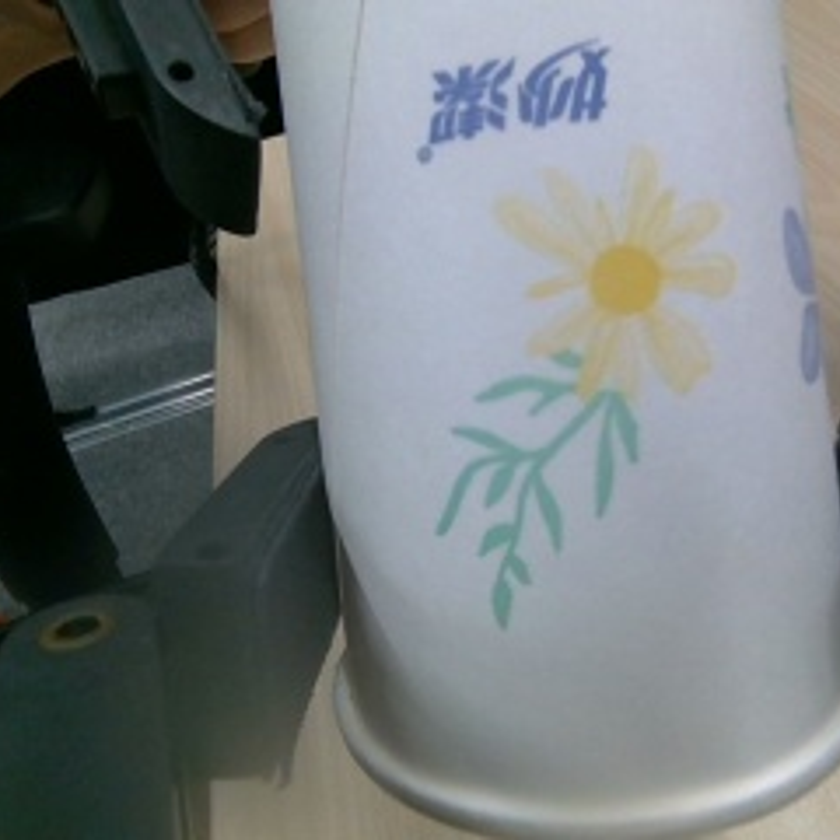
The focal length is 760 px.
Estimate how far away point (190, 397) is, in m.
1.374
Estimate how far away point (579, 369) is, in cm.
5.5
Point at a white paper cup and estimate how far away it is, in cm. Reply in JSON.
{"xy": [607, 684], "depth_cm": 5.7}
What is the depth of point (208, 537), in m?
0.064
